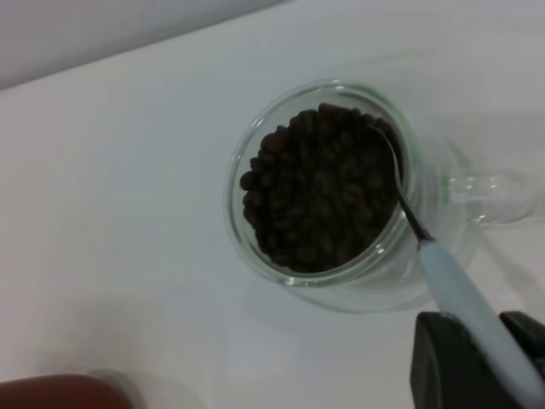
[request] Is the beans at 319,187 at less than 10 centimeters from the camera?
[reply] no
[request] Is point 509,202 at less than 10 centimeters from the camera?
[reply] no
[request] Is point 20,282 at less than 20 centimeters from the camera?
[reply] no
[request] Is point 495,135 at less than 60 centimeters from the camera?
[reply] yes
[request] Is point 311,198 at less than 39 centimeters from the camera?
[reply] yes
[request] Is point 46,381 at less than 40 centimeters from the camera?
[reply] yes
